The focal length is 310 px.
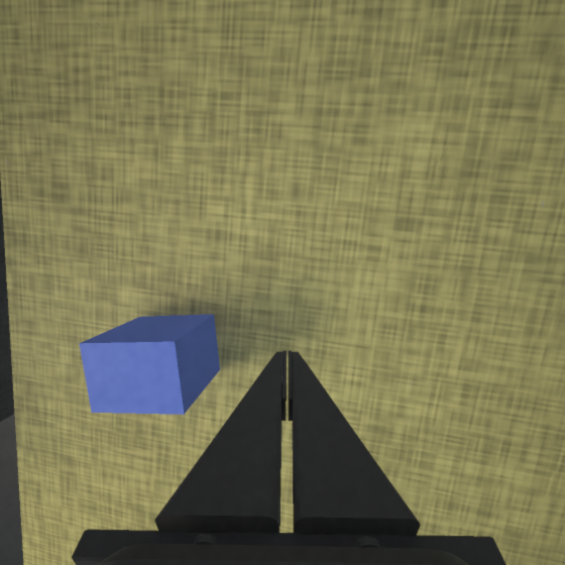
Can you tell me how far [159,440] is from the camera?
0.258 m

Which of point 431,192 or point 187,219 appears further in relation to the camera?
point 187,219

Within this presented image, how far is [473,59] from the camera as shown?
0.598 ft

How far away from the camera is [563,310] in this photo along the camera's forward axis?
196 mm

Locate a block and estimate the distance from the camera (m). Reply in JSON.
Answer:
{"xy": [150, 364], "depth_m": 0.179}

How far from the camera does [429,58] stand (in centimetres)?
18.6

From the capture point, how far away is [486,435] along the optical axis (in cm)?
21.6

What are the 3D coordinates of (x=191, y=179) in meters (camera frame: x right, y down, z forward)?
(-0.064, -0.073, 0.219)

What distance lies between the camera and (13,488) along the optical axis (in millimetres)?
1340

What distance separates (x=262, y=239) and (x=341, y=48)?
12.7 cm

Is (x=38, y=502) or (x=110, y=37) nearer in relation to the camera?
(x=110, y=37)

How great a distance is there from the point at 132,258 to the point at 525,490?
0.328m

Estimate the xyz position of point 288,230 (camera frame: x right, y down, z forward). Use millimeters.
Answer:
(4, -36, 215)

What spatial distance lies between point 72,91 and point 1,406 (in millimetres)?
701

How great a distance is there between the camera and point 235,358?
23.6 cm

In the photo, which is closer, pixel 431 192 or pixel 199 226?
pixel 431 192

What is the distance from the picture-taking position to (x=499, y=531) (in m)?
0.225
